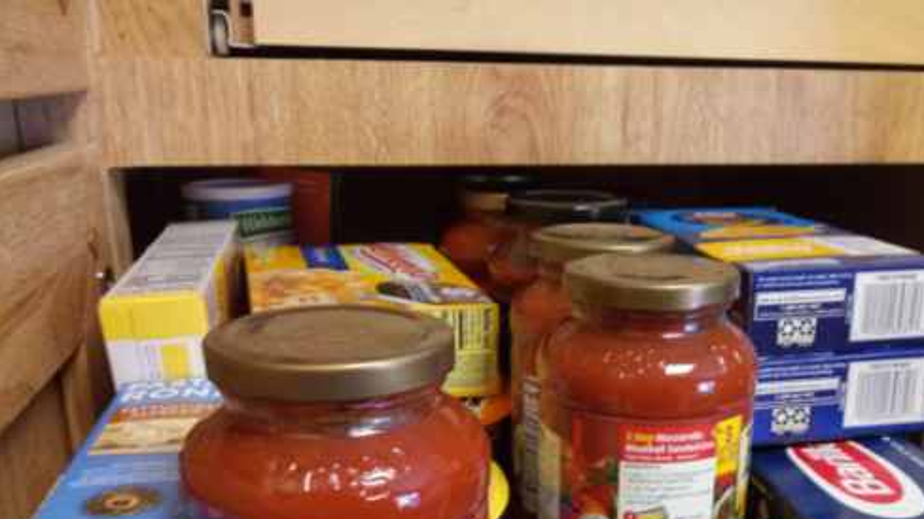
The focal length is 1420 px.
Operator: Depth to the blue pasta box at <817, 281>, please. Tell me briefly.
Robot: Approximately 605 mm.
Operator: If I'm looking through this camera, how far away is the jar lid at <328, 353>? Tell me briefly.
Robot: Approximately 474 mm.
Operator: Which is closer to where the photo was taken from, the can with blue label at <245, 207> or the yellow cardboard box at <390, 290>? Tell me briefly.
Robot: Going with the yellow cardboard box.
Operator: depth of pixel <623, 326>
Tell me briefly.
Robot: I'd estimate 562 mm.
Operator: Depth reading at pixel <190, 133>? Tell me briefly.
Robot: Maybe 654 mm.
